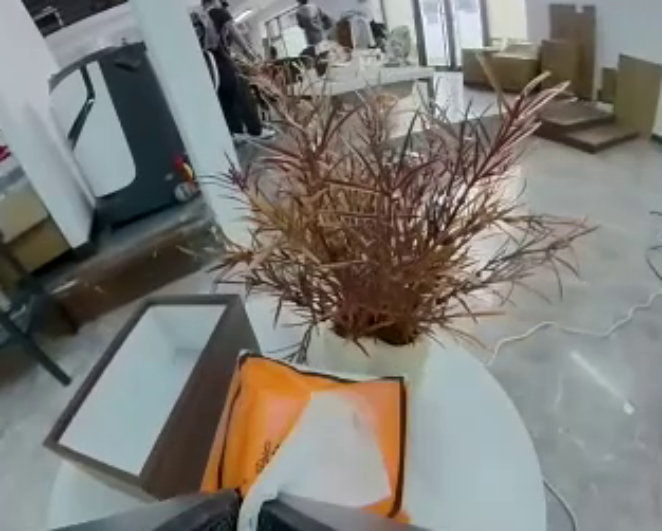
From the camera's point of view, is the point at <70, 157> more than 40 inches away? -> yes
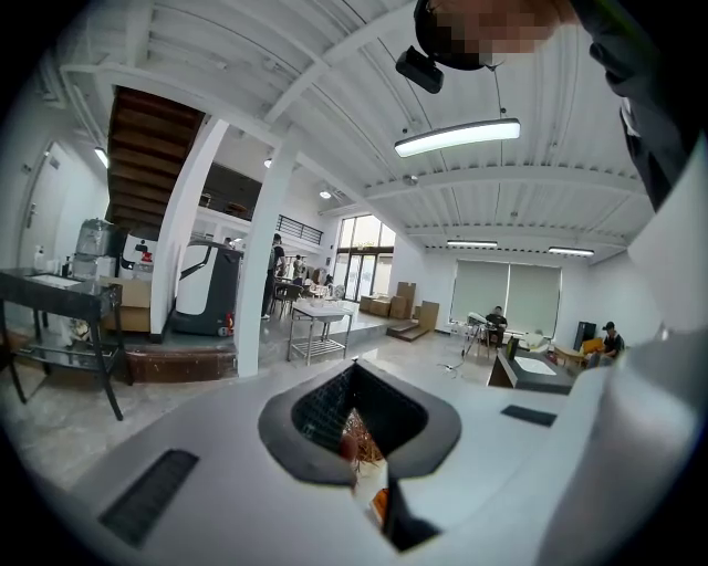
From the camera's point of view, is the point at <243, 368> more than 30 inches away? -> yes
